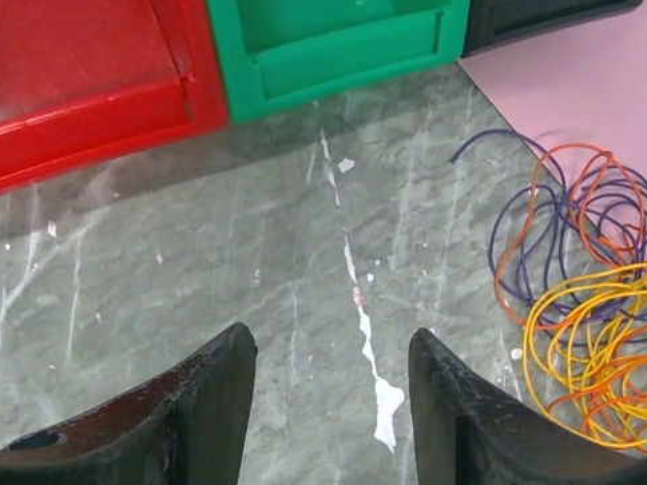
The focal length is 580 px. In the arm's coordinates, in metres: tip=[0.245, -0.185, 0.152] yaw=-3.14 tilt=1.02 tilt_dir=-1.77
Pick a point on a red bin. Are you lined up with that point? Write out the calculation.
Red bin: at (19, 56)
Going straight down, the gripper lands at: (253, 329)
Error right in the image ≈ -0.112 m
Error up in the image ≈ 0.123 m
Image right, in the arm's axes = (cos(yaw), sin(yaw)) = (cos(-3.14), sin(-3.14)) = (-1.000, -0.002)
Image up, in the arm's axes = (-sin(yaw), cos(yaw)) = (0.002, -1.000)
Move = error right · image right + error up · image up = -0.112 · (-1.000, -0.002) + 0.123 · (0.002, -1.000) = (0.112, -0.123) m
Target = tip + move = (0.245, -0.185) + (0.112, -0.123) = (0.357, -0.308) m
Distance to move = √(0.112² + (-0.123)²) = 0.166 m
Lined up (within 0.02 m)? 0.166 ≥ 0.02, so no
